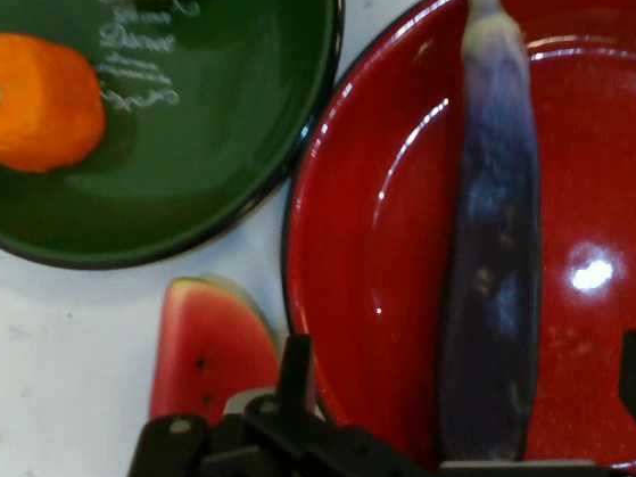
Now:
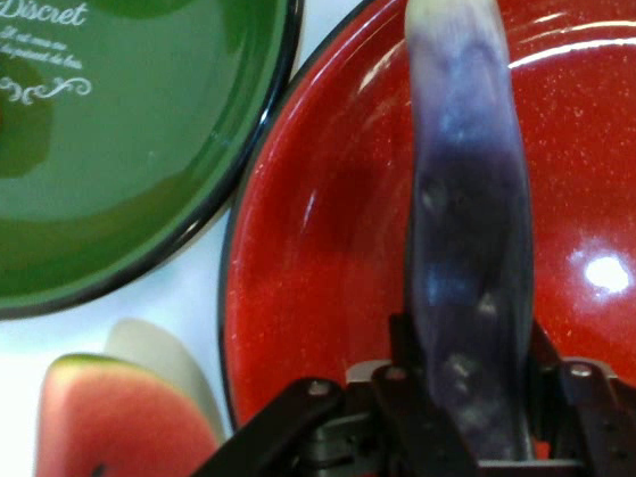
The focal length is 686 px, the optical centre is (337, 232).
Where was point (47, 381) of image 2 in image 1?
[168, 292]
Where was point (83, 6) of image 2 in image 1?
[173, 37]
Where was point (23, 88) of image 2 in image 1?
[125, 98]
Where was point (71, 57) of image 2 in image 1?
[162, 75]
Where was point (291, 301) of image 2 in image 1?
[333, 253]
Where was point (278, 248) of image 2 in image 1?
[324, 211]
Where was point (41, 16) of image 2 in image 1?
[140, 45]
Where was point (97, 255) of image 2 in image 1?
[184, 222]
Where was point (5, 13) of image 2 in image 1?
[111, 42]
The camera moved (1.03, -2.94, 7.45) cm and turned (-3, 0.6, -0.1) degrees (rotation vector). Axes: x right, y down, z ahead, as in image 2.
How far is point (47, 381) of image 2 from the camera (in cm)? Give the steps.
Match in image 1: (168, 292)
Lens distortion: small
Without the rotation = (168, 292) rotated by (3, -0.6, 0.1) degrees = (161, 256)
Shift in y = 256 − 381 = -125 px
Pixels from centre = 256 − 232 = 24 px
Depth = (focal length × move down − pixels from centre × move ahead) / shift = (686 × (-2.94) − 24 × 7.45) / (-125) = (-2016.84 − 178.8) / (-125) = -2195.64 / (-125) = 17.6 cm
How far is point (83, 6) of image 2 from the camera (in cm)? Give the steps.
Match in image 1: (173, 37)
Lens distortion: small
Without the rotation = (173, 37) rotated by (3, -0.6, 0.1) degrees = (163, -3)
Shift in x = 163 − 83 = 80 px
Pixels from centre = 163 − 337 = -174 px
Depth = (focal length × move right − pixels from centre × move ahead) / shift = (686 × 1.03 − (-174) × 7.45) / 80 = (706.58 − (-1296.3)) / 80 = 2002.88 / 80 = 25.0 cm
